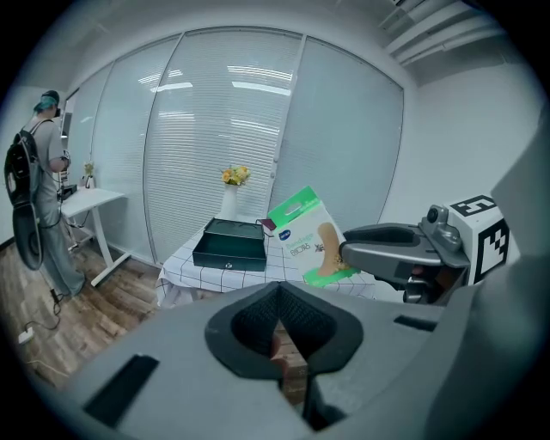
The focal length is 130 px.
Say the depth of the point at (223, 113).
A: 139cm
B: 496cm
C: 262cm
D: 73cm
Answer:
D: 73cm
Check which of the point at (266, 242) and the point at (296, 99) is farther from the camera.
A: the point at (266, 242)
B: the point at (296, 99)
Answer:
B: the point at (296, 99)
Tell me how much more distant the point at (388, 214) is than the point at (251, 139).
A: 17cm
B: 80cm
C: 28cm
D: 48cm
Answer:
A: 17cm
From where this photo was taken, how far away is the point at (326, 174)?
A: 42cm
B: 200cm
C: 20cm
D: 92cm
Answer:
D: 92cm
Does the gap between the lens and the point at (374, 217) exceed 160cm?
A: Yes
B: No
Answer:
B: No
